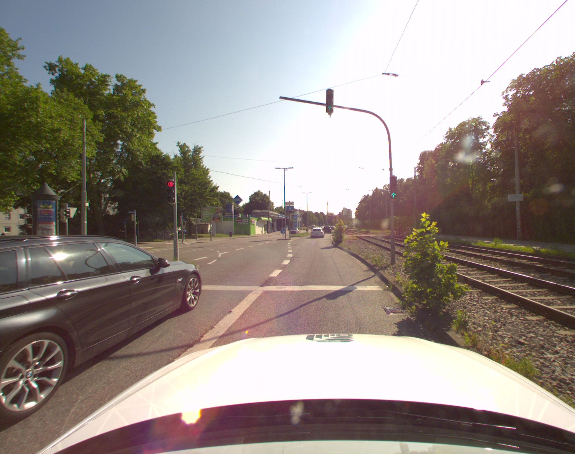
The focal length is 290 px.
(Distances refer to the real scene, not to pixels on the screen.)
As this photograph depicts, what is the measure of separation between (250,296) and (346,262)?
21.1 feet

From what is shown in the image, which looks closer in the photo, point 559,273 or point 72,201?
point 559,273

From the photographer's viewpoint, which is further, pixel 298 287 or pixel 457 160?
pixel 457 160

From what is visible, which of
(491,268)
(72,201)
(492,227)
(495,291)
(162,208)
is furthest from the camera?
(72,201)

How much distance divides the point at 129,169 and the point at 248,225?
23182 millimetres

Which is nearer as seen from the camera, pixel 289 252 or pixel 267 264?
pixel 267 264

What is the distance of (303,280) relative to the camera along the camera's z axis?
27.0 ft

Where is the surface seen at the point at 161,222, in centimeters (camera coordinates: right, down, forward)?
(-1916, -74, 4764)

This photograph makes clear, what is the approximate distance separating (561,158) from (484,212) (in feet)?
27.9

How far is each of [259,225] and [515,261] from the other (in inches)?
2442

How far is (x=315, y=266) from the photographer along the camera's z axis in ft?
36.2

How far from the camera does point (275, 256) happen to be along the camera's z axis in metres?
15.2

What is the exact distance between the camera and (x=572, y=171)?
17960mm

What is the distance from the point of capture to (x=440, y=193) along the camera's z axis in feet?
117

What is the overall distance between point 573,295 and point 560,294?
334mm

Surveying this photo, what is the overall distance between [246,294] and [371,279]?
3.65 m

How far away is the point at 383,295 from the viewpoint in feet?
20.4

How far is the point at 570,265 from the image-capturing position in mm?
8465

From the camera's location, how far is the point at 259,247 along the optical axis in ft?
74.3

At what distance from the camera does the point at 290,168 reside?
115 ft

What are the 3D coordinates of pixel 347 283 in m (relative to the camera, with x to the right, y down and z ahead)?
(1.64, 1.52, 7.60)

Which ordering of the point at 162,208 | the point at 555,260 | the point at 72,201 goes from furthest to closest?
the point at 72,201 > the point at 162,208 > the point at 555,260

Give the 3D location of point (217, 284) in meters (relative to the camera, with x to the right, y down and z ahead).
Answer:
(-1.84, 1.53, 8.05)
